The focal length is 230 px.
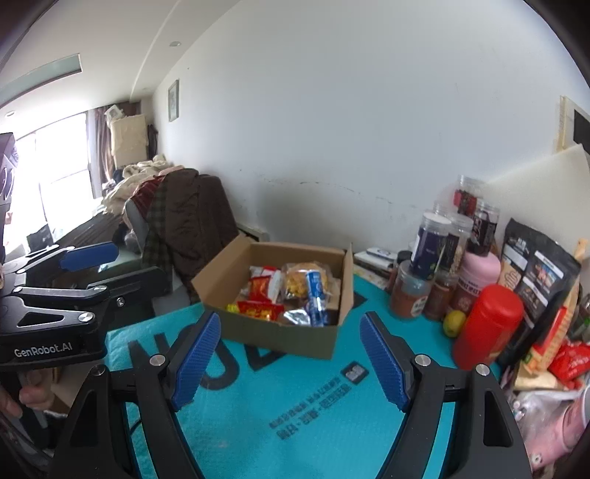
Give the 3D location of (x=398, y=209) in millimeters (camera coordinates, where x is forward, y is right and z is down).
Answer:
(572, 298, -115)

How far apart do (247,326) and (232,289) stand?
0.15m

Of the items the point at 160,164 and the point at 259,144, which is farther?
the point at 160,164

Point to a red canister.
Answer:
[487,324]

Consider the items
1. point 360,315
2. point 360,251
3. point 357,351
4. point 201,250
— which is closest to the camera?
point 357,351

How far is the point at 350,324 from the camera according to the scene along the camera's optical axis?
1.421 feet

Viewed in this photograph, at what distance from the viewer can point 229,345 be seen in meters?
0.38

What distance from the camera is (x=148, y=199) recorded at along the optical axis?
29.86 inches

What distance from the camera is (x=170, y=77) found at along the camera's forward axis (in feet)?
4.85

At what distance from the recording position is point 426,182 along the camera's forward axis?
48.6 centimetres

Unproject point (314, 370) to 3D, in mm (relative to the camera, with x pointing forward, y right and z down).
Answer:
(337, 39, 197)

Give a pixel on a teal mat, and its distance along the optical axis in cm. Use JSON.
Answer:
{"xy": [295, 397], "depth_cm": 29.2}

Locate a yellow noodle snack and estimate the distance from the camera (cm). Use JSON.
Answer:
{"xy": [298, 286], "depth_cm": 43.7}

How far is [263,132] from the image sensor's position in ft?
2.84

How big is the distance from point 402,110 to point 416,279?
1.410 feet

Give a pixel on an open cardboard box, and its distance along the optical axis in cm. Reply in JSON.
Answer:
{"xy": [280, 339], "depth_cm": 34.7}

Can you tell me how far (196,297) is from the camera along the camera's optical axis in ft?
2.80

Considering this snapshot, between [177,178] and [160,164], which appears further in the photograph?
[160,164]

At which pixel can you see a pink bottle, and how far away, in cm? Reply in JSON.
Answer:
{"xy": [478, 273], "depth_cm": 33.4}

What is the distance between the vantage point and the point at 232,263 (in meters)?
0.47

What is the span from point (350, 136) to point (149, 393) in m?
0.71

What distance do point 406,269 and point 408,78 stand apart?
1.602 feet
